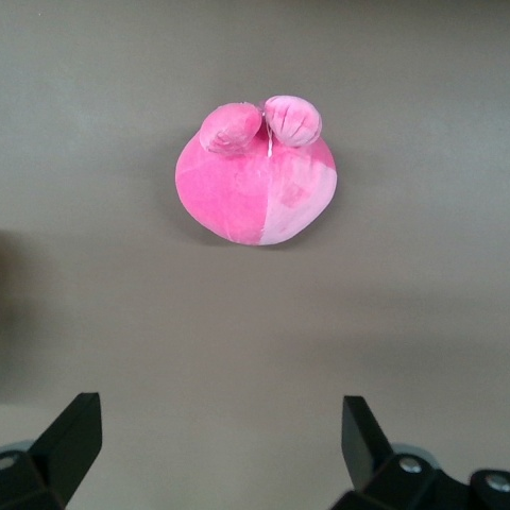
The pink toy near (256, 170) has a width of 17 cm.
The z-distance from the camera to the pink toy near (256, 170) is 40 cm.
